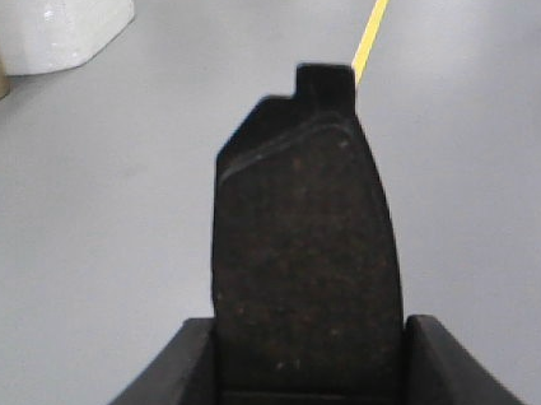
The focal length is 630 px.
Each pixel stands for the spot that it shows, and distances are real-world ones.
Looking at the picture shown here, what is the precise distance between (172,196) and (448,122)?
96.6 cm

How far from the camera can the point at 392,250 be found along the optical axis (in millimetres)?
120

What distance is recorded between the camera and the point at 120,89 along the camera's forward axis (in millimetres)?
2606

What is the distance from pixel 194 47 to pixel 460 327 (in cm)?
202.8

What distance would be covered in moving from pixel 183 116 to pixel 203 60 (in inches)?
19.47

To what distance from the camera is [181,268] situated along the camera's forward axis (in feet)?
5.50

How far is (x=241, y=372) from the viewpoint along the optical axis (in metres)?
0.13

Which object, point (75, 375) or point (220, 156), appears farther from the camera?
point (75, 375)

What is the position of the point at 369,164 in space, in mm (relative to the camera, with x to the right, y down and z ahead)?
(22, -8, 136)

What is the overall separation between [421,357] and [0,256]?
189.5 cm

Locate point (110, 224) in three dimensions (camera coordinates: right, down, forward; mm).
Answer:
(-467, 66, 1869)

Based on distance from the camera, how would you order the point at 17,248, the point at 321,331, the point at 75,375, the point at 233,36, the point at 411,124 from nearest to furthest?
the point at 321,331 < the point at 75,375 < the point at 17,248 < the point at 411,124 < the point at 233,36

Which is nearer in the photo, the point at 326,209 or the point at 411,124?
the point at 326,209

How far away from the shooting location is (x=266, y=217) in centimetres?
12.5

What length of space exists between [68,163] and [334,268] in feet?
7.22

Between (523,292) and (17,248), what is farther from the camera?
(17,248)

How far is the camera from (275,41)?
2.82 meters

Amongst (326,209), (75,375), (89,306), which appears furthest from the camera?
(89,306)

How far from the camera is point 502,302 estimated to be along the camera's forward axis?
4.215 ft

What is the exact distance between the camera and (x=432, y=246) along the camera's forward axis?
56.85 inches

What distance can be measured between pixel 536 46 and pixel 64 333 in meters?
2.10

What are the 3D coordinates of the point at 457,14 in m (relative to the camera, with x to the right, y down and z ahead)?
(0.868, -0.873, 2.878)

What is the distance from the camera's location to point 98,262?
1.74 metres
